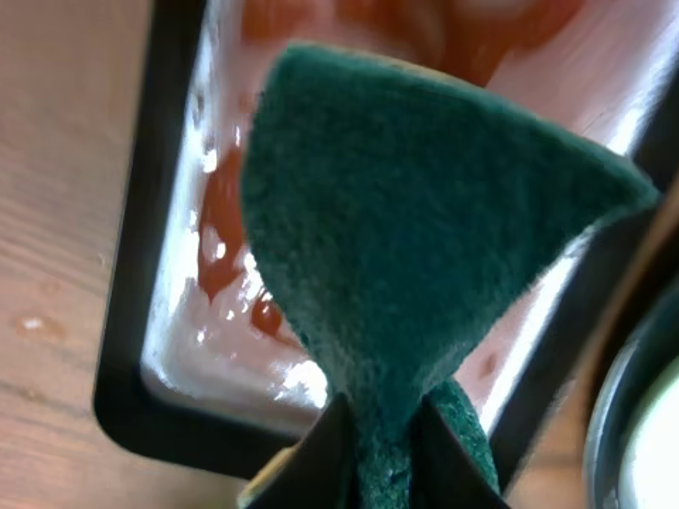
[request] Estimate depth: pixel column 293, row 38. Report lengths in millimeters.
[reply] about 179 millimeters
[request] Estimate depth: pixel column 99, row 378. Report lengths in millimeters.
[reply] about 203 millimeters
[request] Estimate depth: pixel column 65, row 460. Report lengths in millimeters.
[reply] about 268 millimeters
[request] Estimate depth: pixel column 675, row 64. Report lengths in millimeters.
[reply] about 169 millimeters
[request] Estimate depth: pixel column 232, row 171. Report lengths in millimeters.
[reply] about 199 millimeters
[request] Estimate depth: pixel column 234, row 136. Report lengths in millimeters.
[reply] about 194 millimeters
